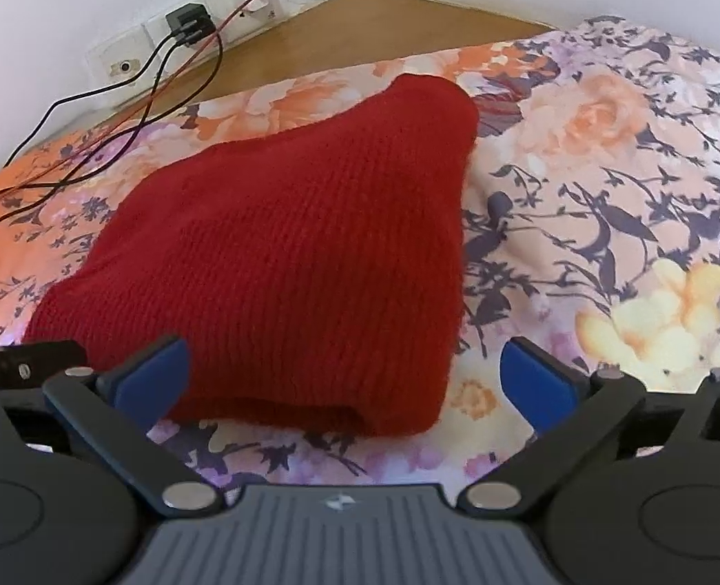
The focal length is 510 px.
distance camera the spot at pixel [348, 384]
I need it in centimeters. Leave out the unit.
20.6

For this image, determine the depth of the spot at pixel [18, 309]. I need it in centimeters. Leave out the unit.
38.1

What's the camera's distance to the spot at pixel [120, 579]? I need it in centimeters. Leave out the unit.
4.4

